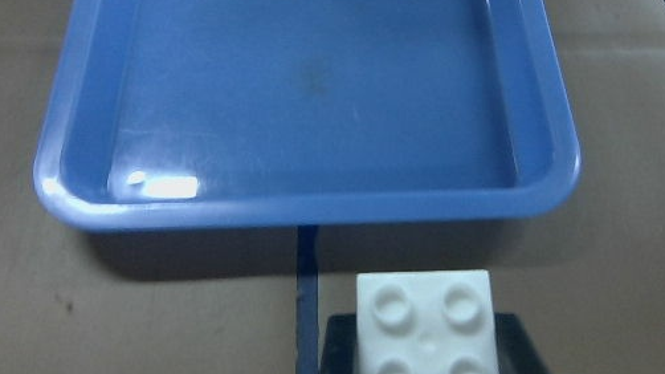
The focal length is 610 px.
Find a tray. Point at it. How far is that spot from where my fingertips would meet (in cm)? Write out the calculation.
Where the fingertips would meet: pixel (425, 357), depth ≈ 16.0 cm
Tray: pixel (386, 88), depth ≈ 35.8 cm
Ahead = object depth − fingertip depth = 35.8 − 16.0 = 19.8 cm
Right of the fingertips ≈ -1.0 cm
Down from the fingertips ≈ -8.3 cm
Total distance = √(ahead² + right² + down²) = √(19.8² + (-1.0)² + (-8.3)²) = 21.5 cm
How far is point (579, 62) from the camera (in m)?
0.378
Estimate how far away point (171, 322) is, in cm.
28.3
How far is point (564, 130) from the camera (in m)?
0.310
